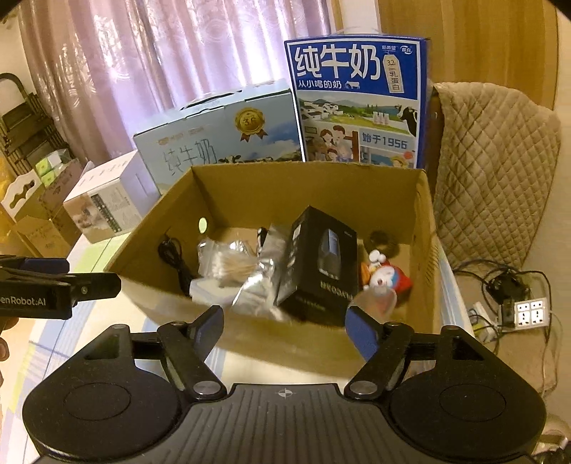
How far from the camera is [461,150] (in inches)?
17.05

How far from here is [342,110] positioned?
38.6cm

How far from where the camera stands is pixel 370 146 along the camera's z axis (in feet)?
1.324

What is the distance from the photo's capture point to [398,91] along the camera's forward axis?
309 millimetres

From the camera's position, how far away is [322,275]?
28.3 centimetres

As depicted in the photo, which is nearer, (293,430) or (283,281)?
(293,430)

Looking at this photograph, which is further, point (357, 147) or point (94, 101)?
point (94, 101)

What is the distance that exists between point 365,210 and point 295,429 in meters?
0.331

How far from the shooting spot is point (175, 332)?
8.5 centimetres

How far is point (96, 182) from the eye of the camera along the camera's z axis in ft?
1.466

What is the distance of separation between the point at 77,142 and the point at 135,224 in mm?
1491

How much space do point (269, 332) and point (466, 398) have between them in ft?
0.554

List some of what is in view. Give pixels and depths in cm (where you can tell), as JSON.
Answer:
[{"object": "quilted chair cover", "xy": [493, 171], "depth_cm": 44.2}, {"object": "power strip", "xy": [528, 311]}, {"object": "open cardboard box", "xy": [303, 186], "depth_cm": 35.0}, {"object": "black cable", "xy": [174, 261]}, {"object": "black product box", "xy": [321, 264], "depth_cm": 29.1}]

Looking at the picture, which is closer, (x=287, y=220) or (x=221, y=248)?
(x=221, y=248)

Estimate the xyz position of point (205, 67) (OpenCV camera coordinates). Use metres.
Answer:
(-0.396, -0.890, 1.065)

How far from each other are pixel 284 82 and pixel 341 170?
0.212 metres

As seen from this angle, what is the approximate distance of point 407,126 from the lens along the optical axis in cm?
34.0

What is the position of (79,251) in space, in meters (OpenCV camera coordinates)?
(-0.513, 0.011, 0.521)
